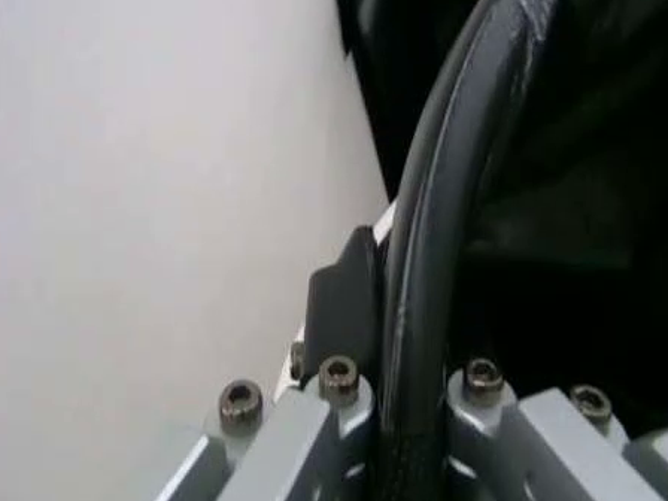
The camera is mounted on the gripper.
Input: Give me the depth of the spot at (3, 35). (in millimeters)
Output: 323 millimeters
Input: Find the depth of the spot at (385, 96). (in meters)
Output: 0.415 meters
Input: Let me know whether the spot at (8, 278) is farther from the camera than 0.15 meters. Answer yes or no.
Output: yes
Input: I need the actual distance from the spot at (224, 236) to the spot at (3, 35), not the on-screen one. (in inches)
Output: 7.2 inches
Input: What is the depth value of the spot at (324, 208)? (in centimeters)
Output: 43.0 centimeters
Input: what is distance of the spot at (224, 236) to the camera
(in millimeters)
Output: 405 millimeters
